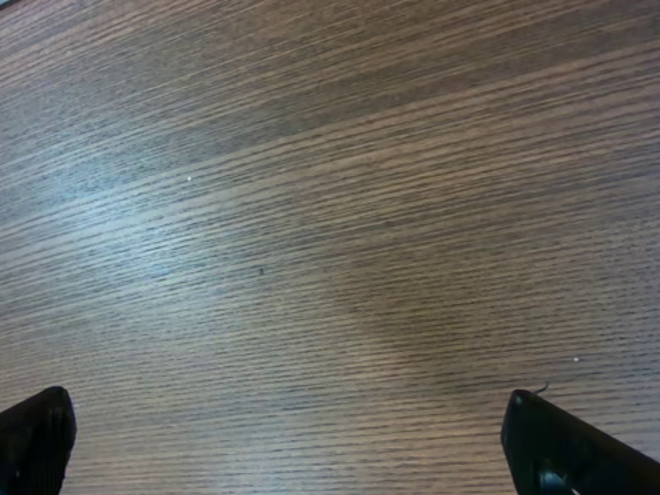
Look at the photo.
<question>The point at (645, 392) — depth?
a. 0.077 meters b. 0.150 meters</question>
<answer>b.</answer>
<question>In this picture, how far from the camera is the point at (380, 33)?
a. 0.072 meters b. 0.148 meters</question>
<answer>b.</answer>
<question>The point at (404, 77): more than 0.081 meters from the lens or not?
a. No b. Yes</question>
<answer>b.</answer>
<question>does the point at (609, 36) exceed 0.27 meters in distance from the camera
a. Yes b. No</question>
<answer>b.</answer>
<question>distance the point at (380, 33) and the point at (28, 213)
a. 0.104 meters b. 0.161 meters</question>
<answer>b.</answer>
